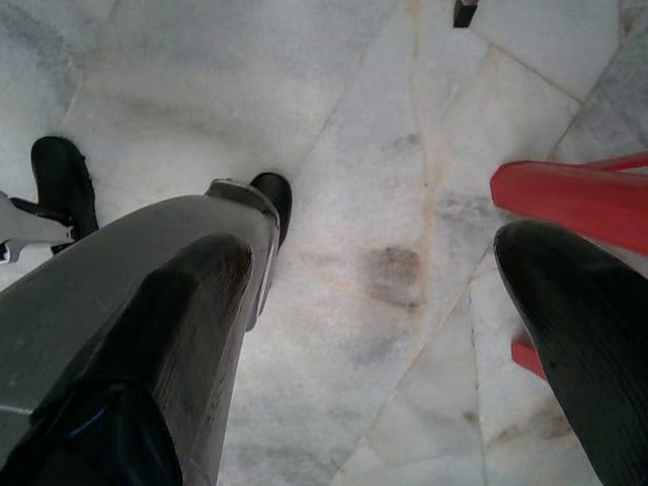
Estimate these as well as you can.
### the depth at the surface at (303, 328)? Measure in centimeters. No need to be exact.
Somewhere near 66 cm.

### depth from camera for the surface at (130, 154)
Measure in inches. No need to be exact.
The surface at (130, 154) sits about 23 in away.

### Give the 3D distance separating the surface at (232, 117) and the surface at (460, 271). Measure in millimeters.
Approximately 418 mm.

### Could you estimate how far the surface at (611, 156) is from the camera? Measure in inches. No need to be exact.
25 in or so.

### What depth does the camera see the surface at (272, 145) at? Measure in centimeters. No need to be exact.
I'd estimate 59 cm.

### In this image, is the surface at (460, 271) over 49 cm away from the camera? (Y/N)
Y

